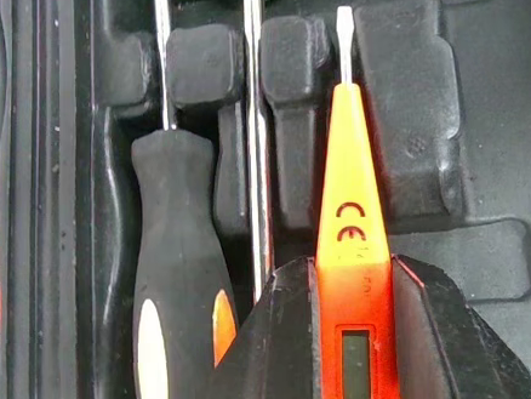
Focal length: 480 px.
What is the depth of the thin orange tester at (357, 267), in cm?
9.9
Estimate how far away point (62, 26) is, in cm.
11.0
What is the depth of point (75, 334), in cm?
10.2
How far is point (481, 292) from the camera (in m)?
0.109
